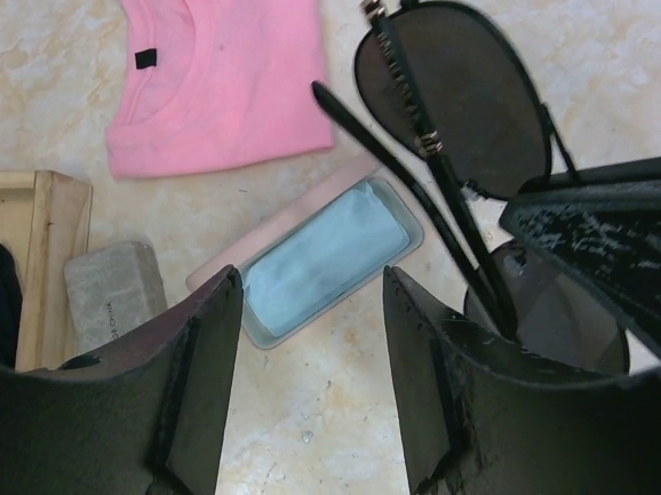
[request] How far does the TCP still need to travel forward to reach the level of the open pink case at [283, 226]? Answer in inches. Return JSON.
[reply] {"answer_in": 4.1}
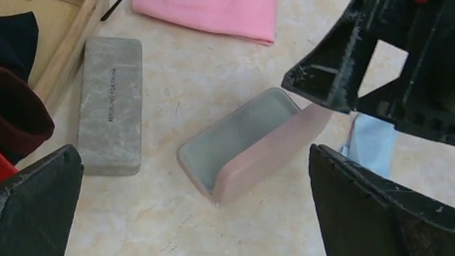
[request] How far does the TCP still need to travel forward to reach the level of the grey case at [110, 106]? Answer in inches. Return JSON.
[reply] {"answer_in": 7.3}
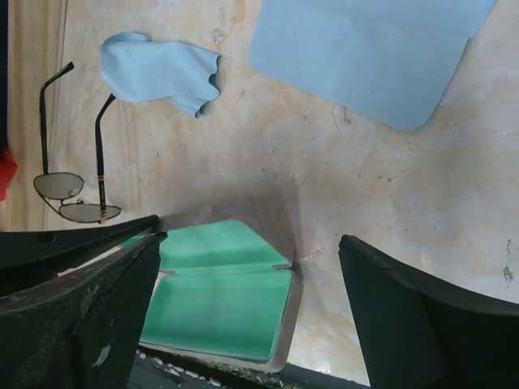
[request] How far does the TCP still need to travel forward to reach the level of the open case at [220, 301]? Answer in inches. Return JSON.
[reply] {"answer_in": 0.8}
